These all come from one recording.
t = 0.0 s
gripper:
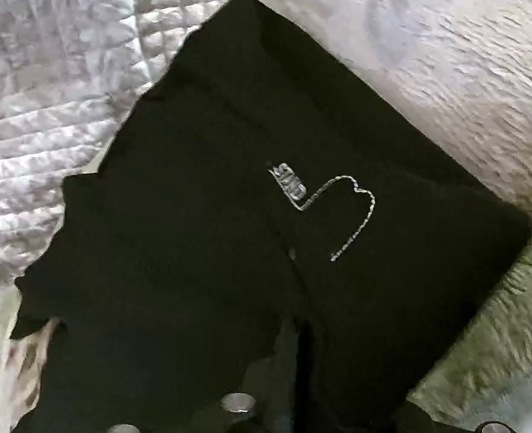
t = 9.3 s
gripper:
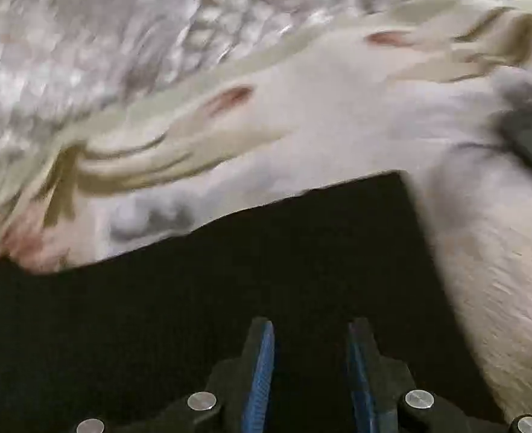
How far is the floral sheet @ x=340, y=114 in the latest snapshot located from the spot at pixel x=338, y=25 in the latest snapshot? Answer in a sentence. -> The 3D distance between the floral sheet @ x=340, y=114 in the latest snapshot and the spot at pixel x=338, y=25 in the latest snapshot comes to 17.1 centimetres.
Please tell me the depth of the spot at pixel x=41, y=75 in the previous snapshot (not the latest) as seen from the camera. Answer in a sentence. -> The camera sees the spot at pixel x=41, y=75 in the previous snapshot (not the latest) at a depth of 45.5 centimetres.
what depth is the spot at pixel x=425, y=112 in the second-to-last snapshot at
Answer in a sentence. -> The z-distance from the camera to the spot at pixel x=425, y=112 in the second-to-last snapshot is 12.8 centimetres.
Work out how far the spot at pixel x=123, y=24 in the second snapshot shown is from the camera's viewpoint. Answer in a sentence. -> The spot at pixel x=123, y=24 in the second snapshot shown has a depth from the camera of 42.3 centimetres.
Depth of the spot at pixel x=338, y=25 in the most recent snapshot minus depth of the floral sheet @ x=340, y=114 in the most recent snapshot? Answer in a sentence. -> The front-to-back separation from the floral sheet @ x=340, y=114 in the most recent snapshot back to the spot at pixel x=338, y=25 in the most recent snapshot is 9.7 centimetres.
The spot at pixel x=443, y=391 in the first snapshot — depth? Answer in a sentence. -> The distance from the camera to the spot at pixel x=443, y=391 in the first snapshot is 9.0 centimetres.
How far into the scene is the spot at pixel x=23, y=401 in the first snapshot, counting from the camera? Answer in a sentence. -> Along the camera's viewing axis, the spot at pixel x=23, y=401 in the first snapshot is 37.1 centimetres out.
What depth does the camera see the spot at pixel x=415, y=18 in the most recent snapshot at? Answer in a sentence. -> The spot at pixel x=415, y=18 in the most recent snapshot lies at roughly 36.8 centimetres from the camera.
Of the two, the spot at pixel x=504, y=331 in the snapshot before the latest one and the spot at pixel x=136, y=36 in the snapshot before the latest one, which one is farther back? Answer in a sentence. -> When the spot at pixel x=504, y=331 in the snapshot before the latest one and the spot at pixel x=136, y=36 in the snapshot before the latest one are compared by camera distance, the farther is the spot at pixel x=136, y=36 in the snapshot before the latest one.
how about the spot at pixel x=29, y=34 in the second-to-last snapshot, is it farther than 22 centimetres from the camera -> Yep.
